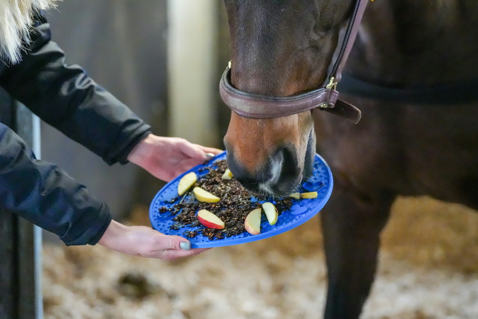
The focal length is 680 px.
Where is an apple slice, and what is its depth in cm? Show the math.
Location: (210, 219)
Edges: (197, 212), (223, 227)
Size in the image = √((223 - 197)² + (227 - 212)²) = 30 px
Actual size ≈ 5.1 cm
Depth = focal length · actual size / size in the image = 680 · 5.1 / 30 = 115.6 cm
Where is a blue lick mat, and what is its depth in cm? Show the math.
Location: (267, 230)
Edges: (150, 217), (327, 199)
Size in the image = √((327 - 150)² + (217 - 199)²) = 178 px
Actual size ≈ 30.7 cm
Depth = focal length · actual size / size in the image = 680 · 30.7 / 178 = 117.3 cm
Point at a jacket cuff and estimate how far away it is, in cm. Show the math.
Location: (94, 229)
Edges: (66, 245), (110, 213)
Size in the image = √((110 - 66)² + (245 - 213)²) = 54 px
Actual size ≈ 8.9 cm
Depth = focal length · actual size / size in the image = 680 · 8.9 / 54 = 112.1 cm
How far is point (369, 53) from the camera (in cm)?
130.2
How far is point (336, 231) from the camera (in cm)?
152.5
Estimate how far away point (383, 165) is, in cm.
138.5
